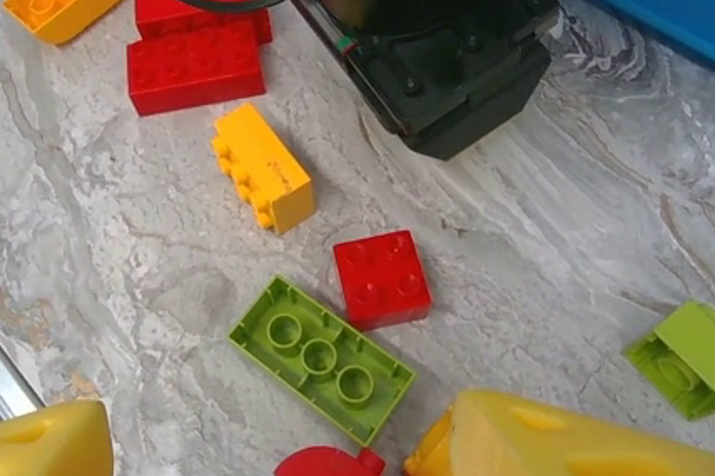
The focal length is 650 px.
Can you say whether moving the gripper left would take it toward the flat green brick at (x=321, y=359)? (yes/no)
No
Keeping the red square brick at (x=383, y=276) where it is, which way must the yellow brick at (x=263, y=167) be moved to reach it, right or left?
right
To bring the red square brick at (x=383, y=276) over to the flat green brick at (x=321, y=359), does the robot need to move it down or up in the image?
down
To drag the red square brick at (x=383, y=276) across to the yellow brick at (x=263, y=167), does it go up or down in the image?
up
